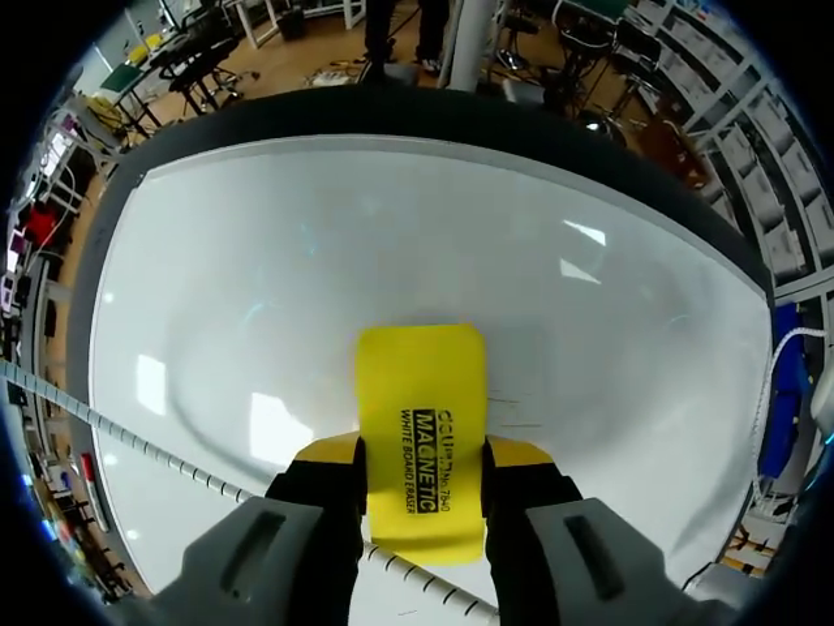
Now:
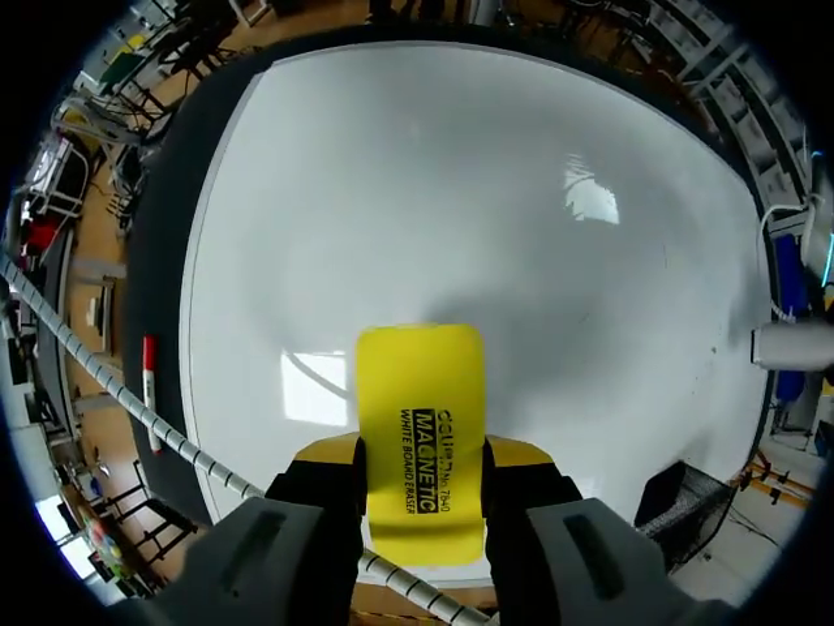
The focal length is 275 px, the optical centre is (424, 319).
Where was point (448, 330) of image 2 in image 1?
moved
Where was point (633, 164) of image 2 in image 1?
[586, 399]
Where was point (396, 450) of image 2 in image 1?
moved
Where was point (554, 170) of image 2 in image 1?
hidden
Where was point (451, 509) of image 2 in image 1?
moved
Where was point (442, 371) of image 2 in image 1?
moved
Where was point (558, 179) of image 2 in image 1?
hidden
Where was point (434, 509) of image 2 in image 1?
moved
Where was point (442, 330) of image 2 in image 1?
moved
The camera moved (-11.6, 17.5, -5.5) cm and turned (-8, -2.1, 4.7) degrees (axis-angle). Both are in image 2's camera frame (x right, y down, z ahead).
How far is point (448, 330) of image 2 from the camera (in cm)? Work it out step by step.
Same point in image 1: it moved, so can't triangulate
Estimated depth: about 10.0 cm
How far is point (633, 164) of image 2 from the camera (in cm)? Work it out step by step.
Same point in image 1: (586, 399)
Lens distortion: too large to triangulate
Estimated depth: about 18.4 cm
